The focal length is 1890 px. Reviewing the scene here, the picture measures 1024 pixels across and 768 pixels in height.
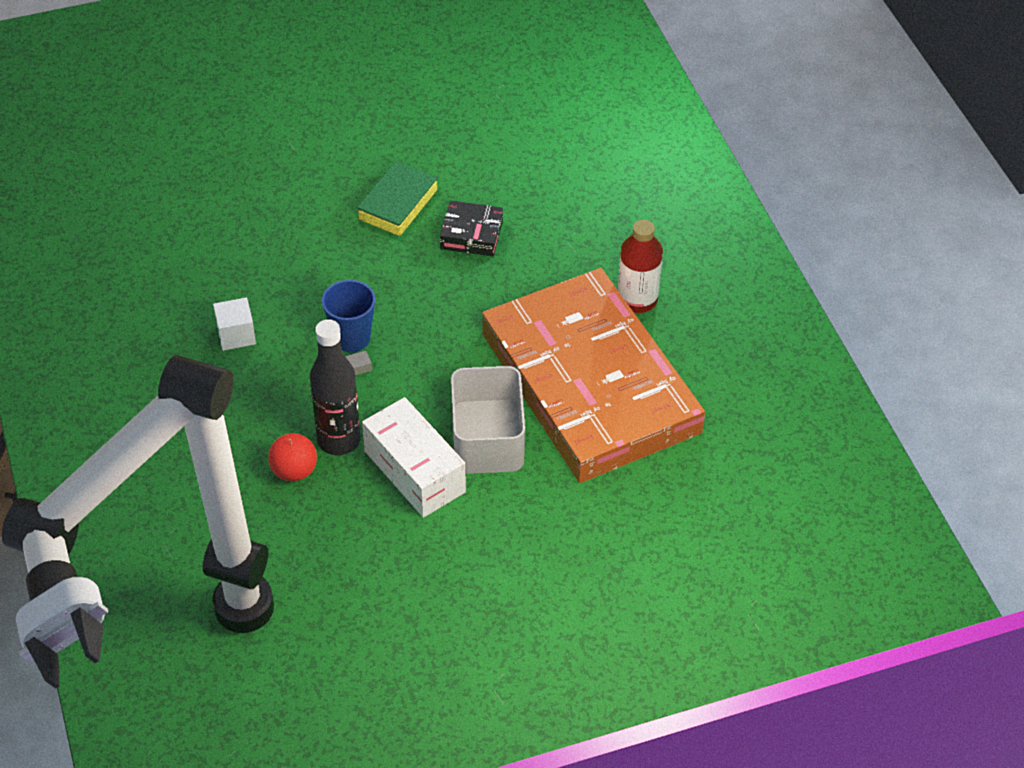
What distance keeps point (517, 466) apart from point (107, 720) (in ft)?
2.084

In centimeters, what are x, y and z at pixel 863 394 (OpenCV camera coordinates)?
(49.4, 1.5, 266.2)

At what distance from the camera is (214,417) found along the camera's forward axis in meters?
2.047

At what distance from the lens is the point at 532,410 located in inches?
103.74

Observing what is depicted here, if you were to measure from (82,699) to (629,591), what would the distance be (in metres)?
0.704

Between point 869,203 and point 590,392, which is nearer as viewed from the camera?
point 590,392

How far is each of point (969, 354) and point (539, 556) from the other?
172.2 centimetres

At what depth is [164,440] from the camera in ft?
6.746

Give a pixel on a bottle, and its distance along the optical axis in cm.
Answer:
(334, 394), 248.4 cm

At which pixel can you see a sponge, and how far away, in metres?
(397, 198), 2.859 metres

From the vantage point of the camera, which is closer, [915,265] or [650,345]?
[650,345]

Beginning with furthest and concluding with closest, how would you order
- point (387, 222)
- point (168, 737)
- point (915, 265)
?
point (915, 265), point (387, 222), point (168, 737)

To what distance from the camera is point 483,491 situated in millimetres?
2551

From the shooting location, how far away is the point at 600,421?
2.564m

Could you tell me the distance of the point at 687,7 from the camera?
460.4 cm

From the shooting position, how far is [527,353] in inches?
103.89

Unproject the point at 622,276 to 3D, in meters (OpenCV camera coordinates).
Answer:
(0.158, -0.154, 2.715)

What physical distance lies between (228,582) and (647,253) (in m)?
0.766

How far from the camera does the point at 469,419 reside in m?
2.624
